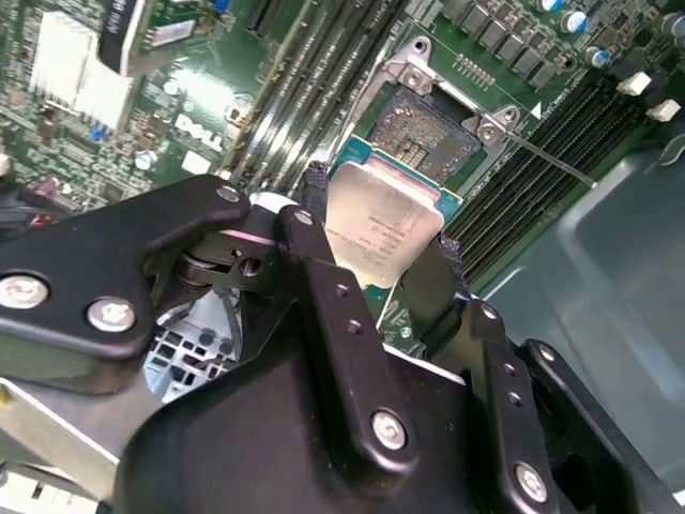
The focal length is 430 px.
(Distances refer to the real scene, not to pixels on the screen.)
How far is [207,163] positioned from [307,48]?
0.084 metres

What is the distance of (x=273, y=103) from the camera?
21.2 cm

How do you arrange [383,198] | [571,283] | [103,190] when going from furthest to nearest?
[103,190], [571,283], [383,198]

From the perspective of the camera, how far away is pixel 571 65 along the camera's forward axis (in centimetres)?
19.6

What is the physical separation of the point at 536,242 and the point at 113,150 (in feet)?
0.808

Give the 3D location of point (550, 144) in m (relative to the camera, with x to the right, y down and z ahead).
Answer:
(0.106, -0.056, 0.214)

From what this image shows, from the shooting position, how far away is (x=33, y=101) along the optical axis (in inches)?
8.79

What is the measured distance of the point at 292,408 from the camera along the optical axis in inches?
2.58

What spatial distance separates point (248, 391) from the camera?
0.212ft

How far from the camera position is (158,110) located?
222 millimetres

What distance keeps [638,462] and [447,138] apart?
16.4cm

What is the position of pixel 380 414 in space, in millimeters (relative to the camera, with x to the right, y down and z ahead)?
(6, 24, 64)

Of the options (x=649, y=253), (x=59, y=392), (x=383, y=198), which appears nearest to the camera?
(x=59, y=392)

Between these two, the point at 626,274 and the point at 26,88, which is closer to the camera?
the point at 626,274

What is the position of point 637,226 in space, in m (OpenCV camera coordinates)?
(0.137, -0.013, 0.195)

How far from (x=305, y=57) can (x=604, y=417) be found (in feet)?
0.602

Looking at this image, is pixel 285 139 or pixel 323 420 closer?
pixel 323 420

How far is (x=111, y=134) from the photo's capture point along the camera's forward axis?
9.06 inches

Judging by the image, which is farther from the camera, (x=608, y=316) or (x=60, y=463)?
(x=608, y=316)

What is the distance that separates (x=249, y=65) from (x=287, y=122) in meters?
0.032

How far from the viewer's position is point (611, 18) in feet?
0.606

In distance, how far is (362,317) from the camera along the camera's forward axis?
0.082 meters
